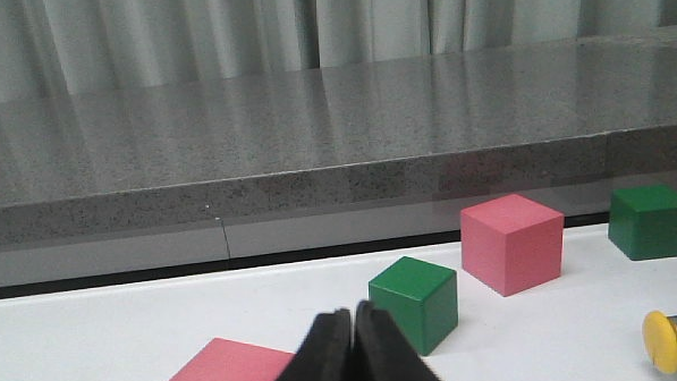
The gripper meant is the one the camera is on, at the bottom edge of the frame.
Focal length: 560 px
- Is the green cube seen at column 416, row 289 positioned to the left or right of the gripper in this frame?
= right
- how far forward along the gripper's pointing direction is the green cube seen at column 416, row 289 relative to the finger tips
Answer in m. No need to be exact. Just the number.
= 0.26
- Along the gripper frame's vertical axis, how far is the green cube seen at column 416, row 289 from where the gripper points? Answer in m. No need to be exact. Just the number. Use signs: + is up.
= -0.11
